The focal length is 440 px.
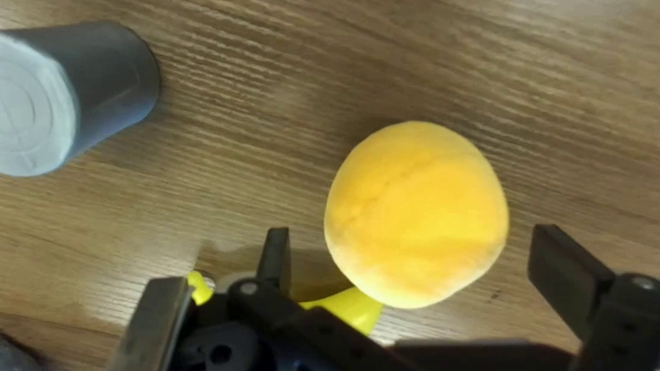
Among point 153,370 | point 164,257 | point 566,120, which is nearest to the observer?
point 153,370

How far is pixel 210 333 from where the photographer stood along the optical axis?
0.110 m

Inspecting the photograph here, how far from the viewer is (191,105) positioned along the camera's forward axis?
0.190 m

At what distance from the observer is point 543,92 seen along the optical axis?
0.182 metres

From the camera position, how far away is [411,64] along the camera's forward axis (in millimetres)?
181

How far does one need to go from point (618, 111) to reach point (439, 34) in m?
0.081

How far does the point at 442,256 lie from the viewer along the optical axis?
0.152 m

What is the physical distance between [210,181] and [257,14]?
0.245 ft

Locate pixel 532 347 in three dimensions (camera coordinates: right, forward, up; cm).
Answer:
(4.4, 9.5, -3.5)

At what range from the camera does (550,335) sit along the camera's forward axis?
0.222 meters

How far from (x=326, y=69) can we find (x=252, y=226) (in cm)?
8.0

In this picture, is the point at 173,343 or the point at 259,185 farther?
the point at 259,185

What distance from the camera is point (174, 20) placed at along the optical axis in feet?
0.587

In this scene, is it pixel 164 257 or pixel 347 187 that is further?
pixel 164 257

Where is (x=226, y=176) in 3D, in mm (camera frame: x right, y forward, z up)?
(-46, 200, 4)

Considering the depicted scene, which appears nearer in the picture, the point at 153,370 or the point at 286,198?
the point at 153,370

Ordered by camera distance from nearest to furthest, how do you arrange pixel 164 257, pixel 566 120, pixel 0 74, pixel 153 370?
pixel 153 370, pixel 0 74, pixel 566 120, pixel 164 257

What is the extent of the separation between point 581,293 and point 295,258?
124mm

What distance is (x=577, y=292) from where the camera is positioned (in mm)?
130

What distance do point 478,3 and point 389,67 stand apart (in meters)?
0.041

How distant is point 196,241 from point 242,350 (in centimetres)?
10.6

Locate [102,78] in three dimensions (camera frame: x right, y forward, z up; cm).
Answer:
(-7.6, 15.0, 3.6)

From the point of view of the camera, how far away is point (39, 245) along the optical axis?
0.708 feet
